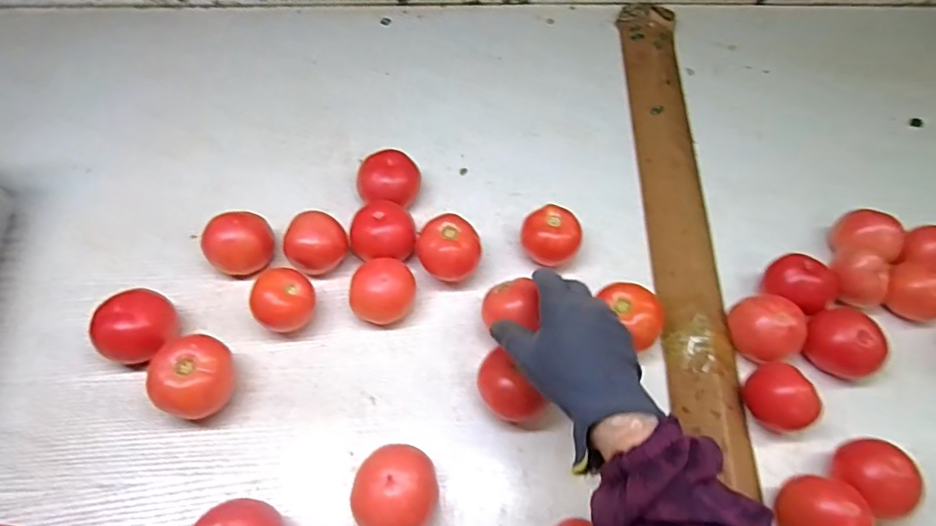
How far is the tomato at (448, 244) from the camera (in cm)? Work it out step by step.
Opposite edges: (448, 213), (448, 282)
Actual span ≈ 7.3 cm
Span in pixels = 282 − 213 = 69 px
Focal length ≈ 520 px
Distance from the camera = focal length × actual span / span in pixels = 520 × 7.3 / 69 = 55.0 cm
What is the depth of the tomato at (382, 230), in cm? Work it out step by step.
Opposite edges: (349, 230), (415, 230)
Actual span ≈ 7.1 cm
Span in pixels = 415 − 349 = 66 px
Distance from the camera = focal length × actual span / span in pixels = 520 × 7.1 / 66 = 55.9 cm
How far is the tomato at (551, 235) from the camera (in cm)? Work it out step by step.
Opposite edges: (551, 204), (551, 267)
Actual span ≈ 7.0 cm
Span in pixels = 267 − 204 = 63 px
Distance from the camera = focal length × actual span / span in pixels = 520 × 7.0 / 63 = 57.8 cm
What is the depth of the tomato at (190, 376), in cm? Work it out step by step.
Opposite edges: (146, 376), (235, 376)
Actual span ≈ 7.8 cm
Span in pixels = 235 − 146 = 89 px
Distance from the camera = focal length × actual span / span in pixels = 520 × 7.8 / 89 = 45.6 cm
